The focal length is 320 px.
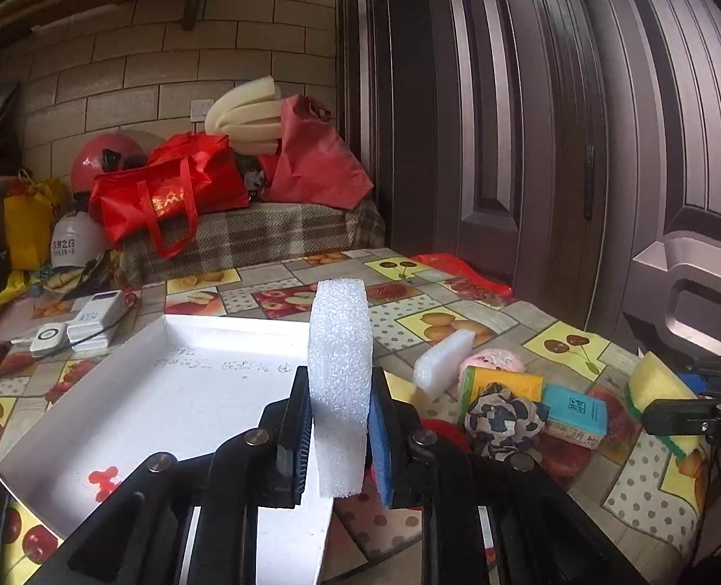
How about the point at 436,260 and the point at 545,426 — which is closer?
the point at 545,426

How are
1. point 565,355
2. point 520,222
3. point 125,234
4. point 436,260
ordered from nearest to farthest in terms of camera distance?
1. point 565,355
2. point 125,234
3. point 520,222
4. point 436,260

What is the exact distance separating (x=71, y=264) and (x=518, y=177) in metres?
1.230

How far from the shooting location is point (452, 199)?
0.971 meters

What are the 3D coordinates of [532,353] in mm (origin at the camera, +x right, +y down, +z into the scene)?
(228, 79, 375)

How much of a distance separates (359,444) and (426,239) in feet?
3.286

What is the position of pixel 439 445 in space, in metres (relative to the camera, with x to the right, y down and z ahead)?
(0.021, 0.039, 0.075)

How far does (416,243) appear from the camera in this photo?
104.6 centimetres

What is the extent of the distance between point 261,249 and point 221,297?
0.298 m

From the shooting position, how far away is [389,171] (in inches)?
37.19

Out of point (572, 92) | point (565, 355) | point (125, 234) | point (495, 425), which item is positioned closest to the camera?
point (495, 425)

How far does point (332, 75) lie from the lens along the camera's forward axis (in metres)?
1.073

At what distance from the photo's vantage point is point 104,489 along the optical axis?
0.150m

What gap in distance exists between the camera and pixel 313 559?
0.466 feet

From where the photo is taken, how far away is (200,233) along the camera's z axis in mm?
727

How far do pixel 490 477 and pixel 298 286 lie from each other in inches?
21.79

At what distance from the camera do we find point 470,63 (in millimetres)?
752

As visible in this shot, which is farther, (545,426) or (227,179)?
(227,179)

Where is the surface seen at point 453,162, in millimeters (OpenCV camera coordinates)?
(298, -412, 931)

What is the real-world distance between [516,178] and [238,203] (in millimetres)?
749

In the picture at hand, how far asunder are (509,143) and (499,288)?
15.84 inches

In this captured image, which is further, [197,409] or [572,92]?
[572,92]

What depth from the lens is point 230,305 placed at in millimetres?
511
